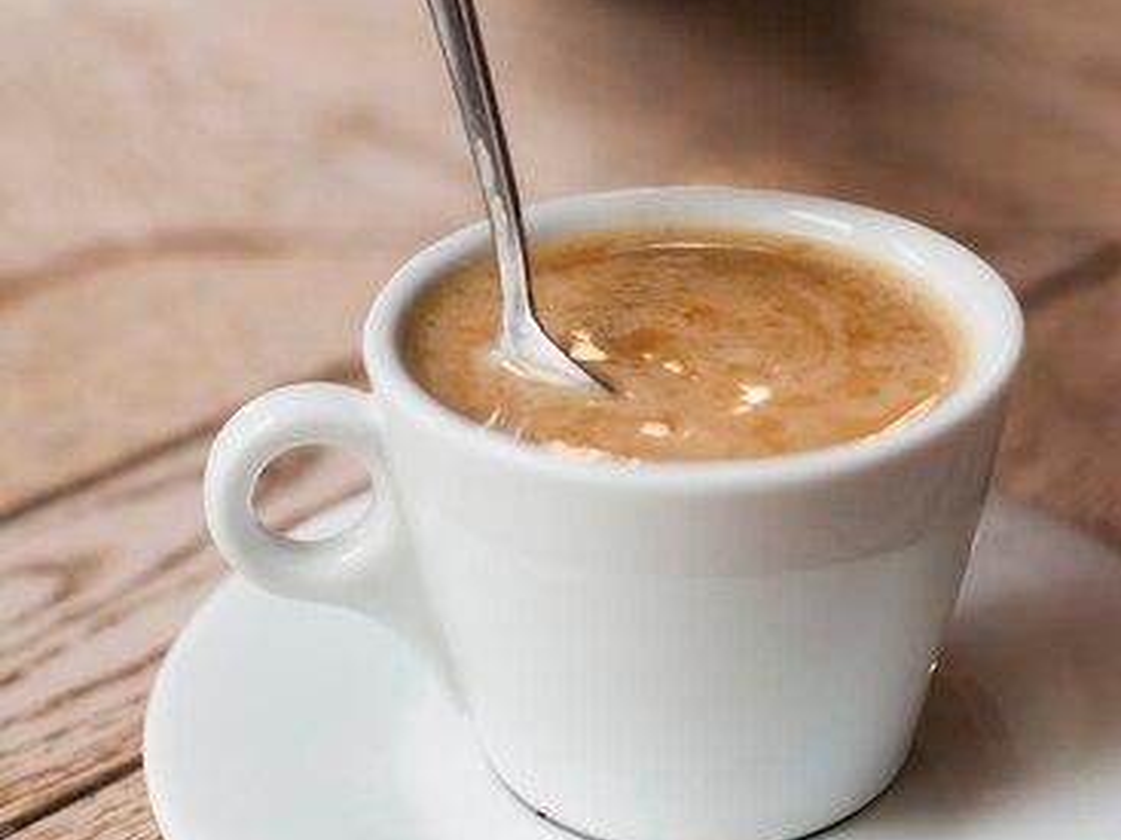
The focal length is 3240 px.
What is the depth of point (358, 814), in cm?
43.3
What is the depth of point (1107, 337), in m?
0.578
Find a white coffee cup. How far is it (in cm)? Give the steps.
Location: (655, 560)
Endpoints: (215, 536), (960, 578)
Size in pixels = sqrt((960 - 215)^2 + (578 - 536)^2) = 746 px
True size: about 9.9 cm
Distance from the camera = focal length * true size / size in pixels = 3240 * 9.9 / 746 = 43.0 cm
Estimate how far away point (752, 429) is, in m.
0.432
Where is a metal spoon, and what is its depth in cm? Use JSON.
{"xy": [478, 105], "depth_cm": 45.8}
